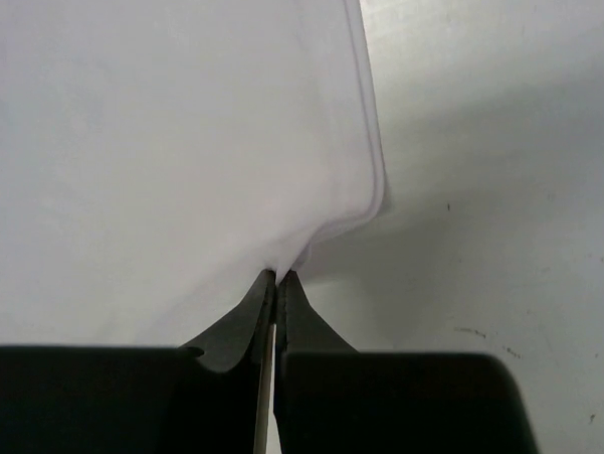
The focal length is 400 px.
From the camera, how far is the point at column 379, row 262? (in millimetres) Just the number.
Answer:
193
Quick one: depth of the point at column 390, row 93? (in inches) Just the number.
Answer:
6.6
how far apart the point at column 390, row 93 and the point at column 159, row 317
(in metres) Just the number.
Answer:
0.182
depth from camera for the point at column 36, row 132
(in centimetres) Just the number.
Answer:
21.3
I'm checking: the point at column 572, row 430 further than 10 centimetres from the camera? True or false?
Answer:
True.
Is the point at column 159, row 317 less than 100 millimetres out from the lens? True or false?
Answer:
False.
